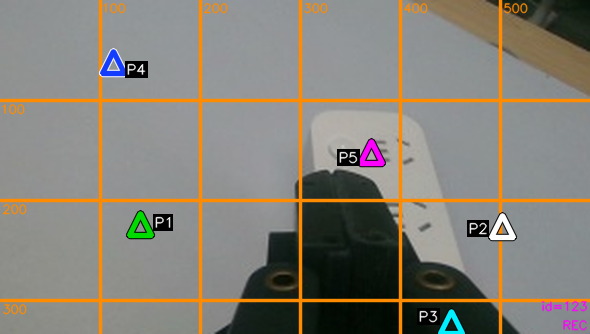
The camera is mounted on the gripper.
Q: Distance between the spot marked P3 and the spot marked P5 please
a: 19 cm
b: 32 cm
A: a
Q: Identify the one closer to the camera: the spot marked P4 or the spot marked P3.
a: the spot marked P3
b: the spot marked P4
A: a
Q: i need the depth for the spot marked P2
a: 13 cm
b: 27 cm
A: b
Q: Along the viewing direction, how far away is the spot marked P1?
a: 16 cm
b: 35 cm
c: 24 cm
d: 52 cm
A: c
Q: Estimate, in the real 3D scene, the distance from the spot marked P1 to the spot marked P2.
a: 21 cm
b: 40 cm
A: a
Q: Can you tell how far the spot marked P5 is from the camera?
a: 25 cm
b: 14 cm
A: a
